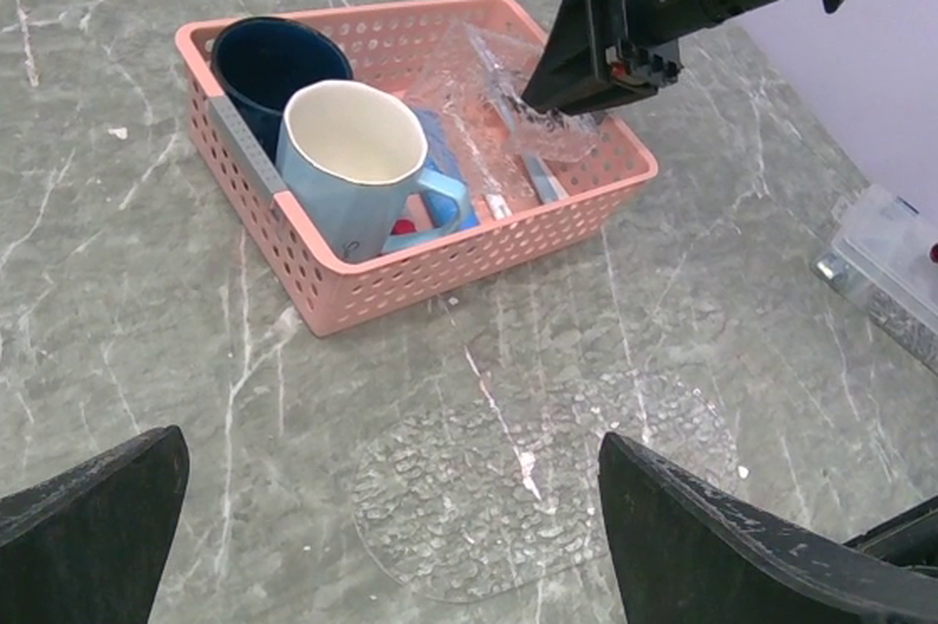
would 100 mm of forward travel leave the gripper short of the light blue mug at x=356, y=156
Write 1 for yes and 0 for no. 1
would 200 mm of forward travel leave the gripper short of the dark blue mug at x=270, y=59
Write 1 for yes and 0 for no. 1
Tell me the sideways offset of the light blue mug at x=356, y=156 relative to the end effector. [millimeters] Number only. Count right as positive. -33
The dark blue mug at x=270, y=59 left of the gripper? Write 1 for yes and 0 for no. 1
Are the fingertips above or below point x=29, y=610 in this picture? above
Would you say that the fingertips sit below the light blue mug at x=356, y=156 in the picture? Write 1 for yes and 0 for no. 1
